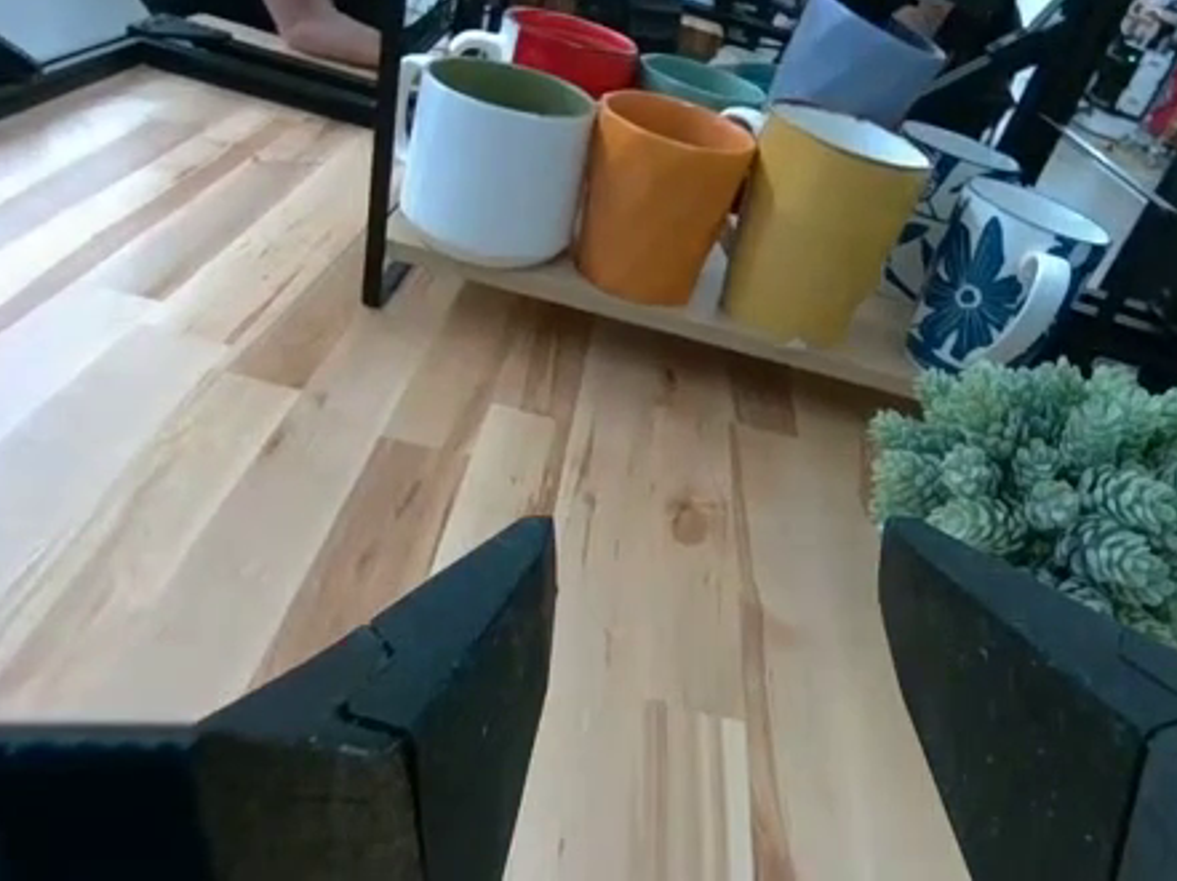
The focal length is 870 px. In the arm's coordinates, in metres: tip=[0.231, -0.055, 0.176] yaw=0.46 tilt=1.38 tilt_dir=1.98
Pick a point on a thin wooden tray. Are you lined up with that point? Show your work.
Thin wooden tray: at (868, 361)
Spot straight below the gripper: below the image
Error right in the image ≈ 0.161 m
Error up in the image ≈ 0.376 m
Image right, in the arm's axes = (cos(yaw), sin(yaw)) = (cos(0.46), sin(0.46)) = (0.896, 0.444)
Image up, in the arm's axes = (-sin(yaw), cos(yaw)) = (-0.444, 0.896)
Move = error right × image right + error up × image up = 0.161 × (0.896, 0.444) + 0.376 × (-0.444, 0.896) = (-0.023, 0.408) m
New position = tip + move = (0.231, -0.055) + (-0.023, 0.408) = (0.208, 0.353) m
Length of the move = √((-0.023)² + 0.408²) = 0.409 m
Lined up (within 0.02 m)? 0.409 ≥ 0.02, so no
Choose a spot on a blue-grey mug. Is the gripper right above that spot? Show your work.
Blue-grey mug: at (1023, 249)
Spot straight below the gripper: below the image
Error right in the image ≈ 0.205 m
Error up in the image ≈ 0.356 m
Image right, in the arm's axes = (cos(yaw), sin(yaw)) = (cos(0.46), sin(0.46)) = (0.896, 0.444)
Image up, in the arm's axes = (-sin(yaw), cos(yaw)) = (-0.444, 0.896)
Move = error right × image right + error up × image up = 0.205 × (0.896, 0.444) + 0.356 × (-0.444, 0.896) = (0.026, 0.410) m
New position = tip + move = (0.231, -0.055) + (0.026, 0.410) = (0.257, 0.355) m
Length of the move = √(0.026² + 0.410²) = 0.411 m
Lined up (within 0.02 m)? 0.411 ≥ 0.02, so no
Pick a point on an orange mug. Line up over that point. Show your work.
Orange mug: at (665, 156)
Spot straight below the gripper: below the image
Error right in the image ≈ 0.008 m
Error up in the image ≈ 0.361 m
Image right, in the arm's axes = (cos(yaw), sin(yaw)) = (cos(0.46), sin(0.46)) = (0.896, 0.444)
Image up, in the arm's axes = (-sin(yaw), cos(yaw)) = (-0.444, 0.896)
Move = error right × image right + error up × image up = 0.008 × (0.896, 0.444) + 0.361 × (-0.444, 0.896) = (-0.153, 0.327) m
New position = tip + move = (0.231, -0.055) + (-0.153, 0.327) = (0.078, 0.272) m
Length of the move = √((-0.153)² + 0.327²) = 0.361 m
Already lined up (within 0.02 m)? 0.361 ≥ 0.02, so no
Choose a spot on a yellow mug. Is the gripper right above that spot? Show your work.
Yellow mug: at (839, 172)
Spot straight below the gripper: below the image
Error right in the image ≈ 0.096 m
Error up in the image ≈ 0.360 m
Image right, in the arm's axes = (cos(yaw), sin(yaw)) = (cos(0.46), sin(0.46)) = (0.896, 0.444)
Image up, in the arm's axes = (-sin(yaw), cos(yaw)) = (-0.444, 0.896)
Move = error right × image right + error up × image up = 0.096 × (0.896, 0.444) + 0.360 × (-0.444, 0.896) = (-0.074, 0.365) m
New position = tip + move = (0.231, -0.055) + (-0.074, 0.365) = (0.157, 0.310) m
Length of the move = √((-0.074)² + 0.365²) = 0.372 m
Lined up (within 0.02 m)? 0.372 ≥ 0.02, so no
